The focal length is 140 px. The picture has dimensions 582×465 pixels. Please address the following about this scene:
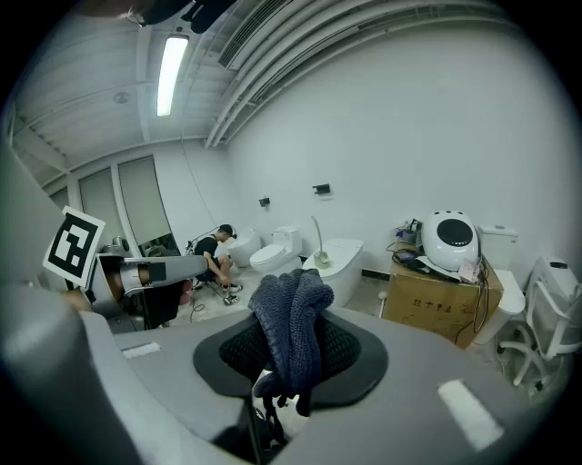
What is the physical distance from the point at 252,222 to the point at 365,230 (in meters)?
2.292

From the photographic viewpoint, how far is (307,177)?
161.6 centimetres

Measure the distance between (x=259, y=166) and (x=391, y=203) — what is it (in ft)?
6.599

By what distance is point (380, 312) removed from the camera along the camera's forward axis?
0.988 meters

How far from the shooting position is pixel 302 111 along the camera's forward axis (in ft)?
4.238

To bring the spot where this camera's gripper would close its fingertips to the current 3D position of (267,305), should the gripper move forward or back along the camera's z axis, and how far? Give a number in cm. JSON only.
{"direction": "back", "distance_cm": 2.4}

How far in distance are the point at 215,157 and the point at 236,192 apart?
3.094 ft

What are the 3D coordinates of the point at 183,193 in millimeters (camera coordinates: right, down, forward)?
(-2125, -837, 2239)

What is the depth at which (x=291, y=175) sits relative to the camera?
1.777 metres

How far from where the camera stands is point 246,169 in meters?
2.426

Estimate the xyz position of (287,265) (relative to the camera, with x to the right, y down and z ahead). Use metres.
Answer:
(-0.044, 0.390, 1.790)

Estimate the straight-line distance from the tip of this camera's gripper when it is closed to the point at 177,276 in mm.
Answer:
118

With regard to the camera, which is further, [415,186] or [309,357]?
[415,186]

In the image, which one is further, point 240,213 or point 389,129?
point 240,213

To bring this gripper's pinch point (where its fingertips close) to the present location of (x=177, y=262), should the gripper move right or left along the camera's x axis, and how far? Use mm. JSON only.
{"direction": "left", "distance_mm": 118}

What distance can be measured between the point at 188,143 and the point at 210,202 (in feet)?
4.502

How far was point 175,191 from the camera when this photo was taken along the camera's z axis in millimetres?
2123

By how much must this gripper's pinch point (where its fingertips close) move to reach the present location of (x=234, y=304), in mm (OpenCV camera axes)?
(-667, 760, 1356)

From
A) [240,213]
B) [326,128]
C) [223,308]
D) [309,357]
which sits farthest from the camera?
[240,213]

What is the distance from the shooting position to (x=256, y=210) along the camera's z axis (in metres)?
2.659

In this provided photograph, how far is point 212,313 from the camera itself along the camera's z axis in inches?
52.73

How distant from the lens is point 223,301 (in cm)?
153.5

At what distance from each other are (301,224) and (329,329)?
1.922 metres

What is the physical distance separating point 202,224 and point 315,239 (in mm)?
2299

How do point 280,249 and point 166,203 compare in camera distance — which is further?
point 166,203

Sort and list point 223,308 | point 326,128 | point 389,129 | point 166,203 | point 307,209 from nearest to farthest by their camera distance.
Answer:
point 389,129 < point 326,128 < point 223,308 < point 307,209 < point 166,203

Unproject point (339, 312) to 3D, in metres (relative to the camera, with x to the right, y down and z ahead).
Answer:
(0.033, 0.053, 0.085)
